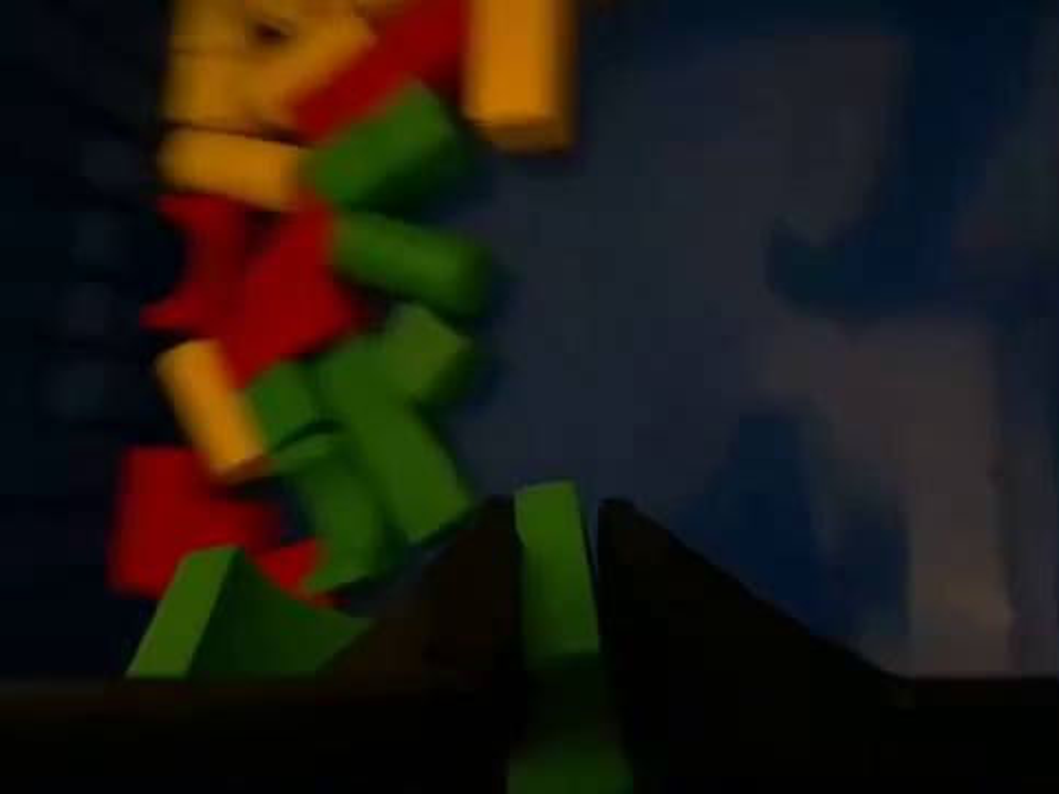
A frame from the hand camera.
The small green block seen at 431,353: how wide? -> 40 mm.
Distance of the long green block seen at 400,455 from the lens? -> 289 mm.
How wide is the long green block seen at 400,455 where the fingers would close on it? -> 33 mm.
What's the physical length of the long green block seen at 400,455? -> 90 mm.
